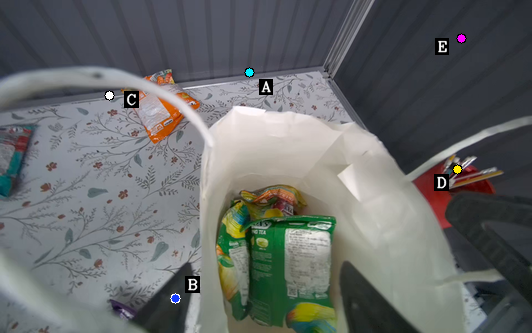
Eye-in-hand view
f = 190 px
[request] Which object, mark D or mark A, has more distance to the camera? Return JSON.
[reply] {"result": "mark A"}
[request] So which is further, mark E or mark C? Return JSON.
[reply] {"result": "mark C"}
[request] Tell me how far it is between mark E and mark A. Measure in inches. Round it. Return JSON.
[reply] {"result_in": 20}
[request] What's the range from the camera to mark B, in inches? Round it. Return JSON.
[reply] {"result_in": 3}
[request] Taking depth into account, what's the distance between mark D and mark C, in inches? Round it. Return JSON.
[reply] {"result_in": 29}
